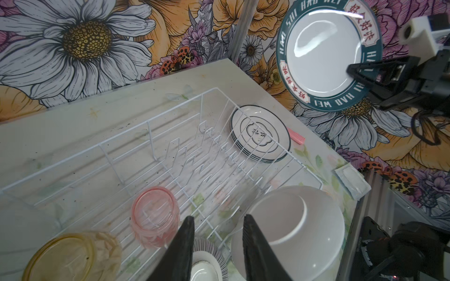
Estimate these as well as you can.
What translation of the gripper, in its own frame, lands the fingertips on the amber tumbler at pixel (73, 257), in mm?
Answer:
It's 164 mm to the left, 109 mm down and 43 mm forward.
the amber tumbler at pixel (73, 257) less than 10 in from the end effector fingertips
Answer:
Yes.
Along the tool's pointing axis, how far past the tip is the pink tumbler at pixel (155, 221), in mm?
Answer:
85 mm along the approach axis.
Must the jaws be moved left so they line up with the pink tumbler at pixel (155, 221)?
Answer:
Yes.
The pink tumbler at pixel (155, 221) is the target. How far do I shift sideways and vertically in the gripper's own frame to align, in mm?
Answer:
In the tool frame, pointing the fingers straight at the pink tumbler at pixel (155, 221) calls for a shift of 87 mm to the left and 110 mm down.
